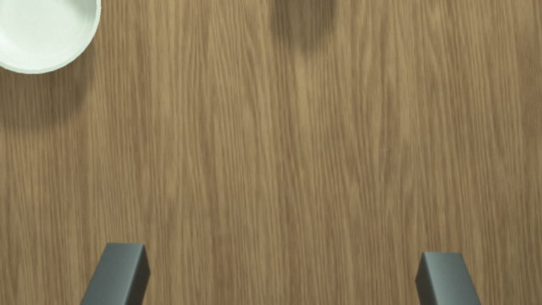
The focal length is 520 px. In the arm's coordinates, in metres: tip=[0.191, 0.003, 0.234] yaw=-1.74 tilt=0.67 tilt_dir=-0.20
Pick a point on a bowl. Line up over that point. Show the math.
Bowl: pixel (45, 32)
Where the gripper would land if lowered vertically: (274, 194)
Gap right in the image ≈ -0.176 m
Gap up in the image ≈ 0.118 m
Image right, in the arm's axes = (cos(yaw), sin(yaw)) = (cos(-1.74), sin(-1.74)) = (-0.168, -0.986)
Image up, in the arm's axes = (-sin(yaw), cos(yaw)) = (0.986, -0.168)
Move = gap right * image right + gap up * image up = -0.176 * (-0.168, -0.986) + 0.118 * (0.986, -0.168) = (0.146, 0.154) m
Goal = tip + move = (0.191, 0.003) + (0.146, 0.154) = (0.337, 0.157) m
Length of the move = sqrt(0.146^2 + 0.154^2) = 0.212 m
Already lined up (within 0.02 m)? 0.212 >= 0.02, so no
